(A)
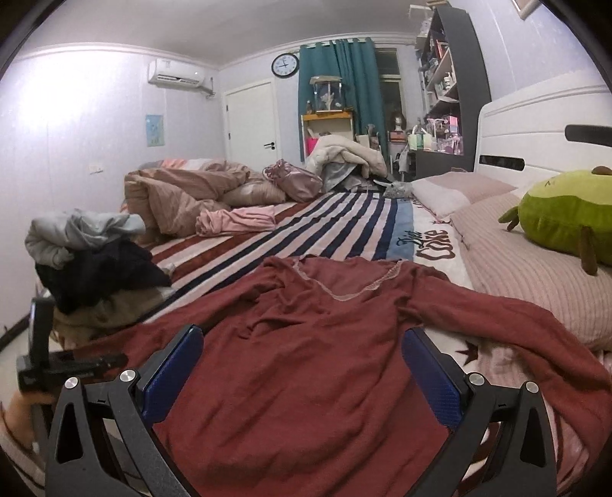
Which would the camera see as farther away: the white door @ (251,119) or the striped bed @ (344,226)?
white door
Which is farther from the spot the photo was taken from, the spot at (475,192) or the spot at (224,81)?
spot at (224,81)
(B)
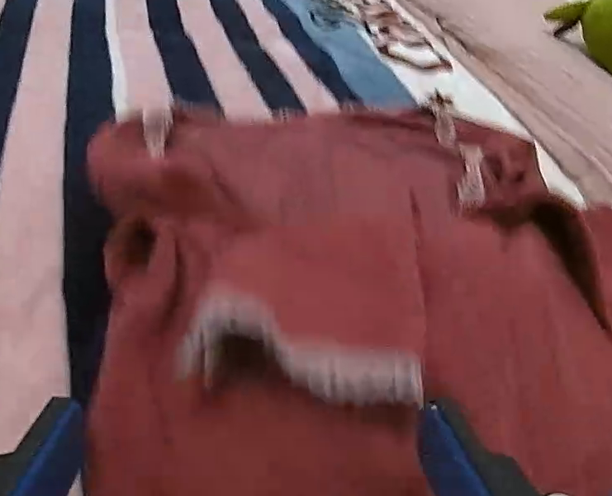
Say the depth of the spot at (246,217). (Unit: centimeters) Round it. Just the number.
23
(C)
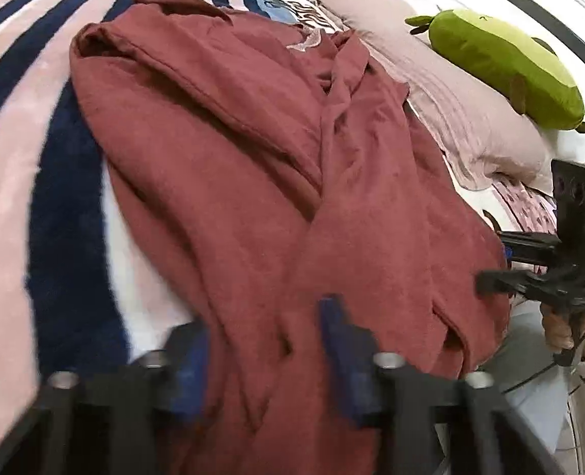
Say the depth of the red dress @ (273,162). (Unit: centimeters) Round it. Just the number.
16
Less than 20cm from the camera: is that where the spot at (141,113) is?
yep
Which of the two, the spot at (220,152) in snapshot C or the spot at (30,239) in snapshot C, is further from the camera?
spot at (220,152) in snapshot C
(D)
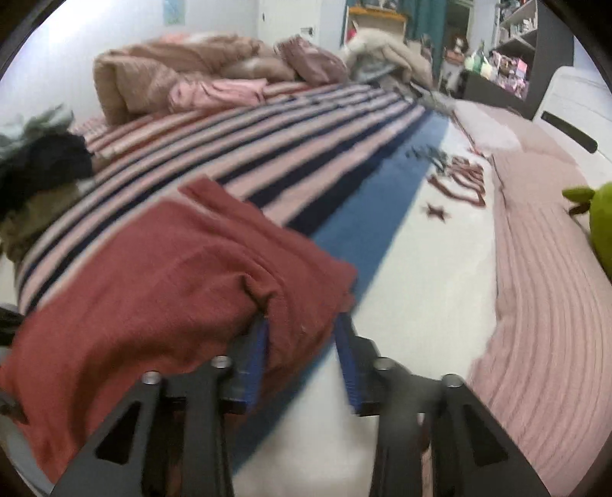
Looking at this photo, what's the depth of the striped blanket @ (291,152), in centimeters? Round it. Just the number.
33
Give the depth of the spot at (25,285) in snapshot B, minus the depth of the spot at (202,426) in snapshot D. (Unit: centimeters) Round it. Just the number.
14
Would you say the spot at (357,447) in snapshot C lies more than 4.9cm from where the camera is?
yep
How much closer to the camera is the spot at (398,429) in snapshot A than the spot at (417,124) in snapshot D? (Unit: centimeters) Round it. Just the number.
37
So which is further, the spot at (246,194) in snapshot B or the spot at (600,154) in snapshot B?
spot at (600,154) in snapshot B
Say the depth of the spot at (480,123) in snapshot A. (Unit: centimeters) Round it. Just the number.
95
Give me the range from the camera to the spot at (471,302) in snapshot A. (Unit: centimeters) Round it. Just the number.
26
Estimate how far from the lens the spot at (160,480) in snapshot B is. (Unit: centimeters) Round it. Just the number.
14
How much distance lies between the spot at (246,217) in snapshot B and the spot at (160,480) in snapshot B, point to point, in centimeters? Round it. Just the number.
13
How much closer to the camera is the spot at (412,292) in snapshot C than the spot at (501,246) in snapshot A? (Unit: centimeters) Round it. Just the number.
19
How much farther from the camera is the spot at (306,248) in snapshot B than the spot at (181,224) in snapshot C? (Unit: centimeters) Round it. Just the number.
7
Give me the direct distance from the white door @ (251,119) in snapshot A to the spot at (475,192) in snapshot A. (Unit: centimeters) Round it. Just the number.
335
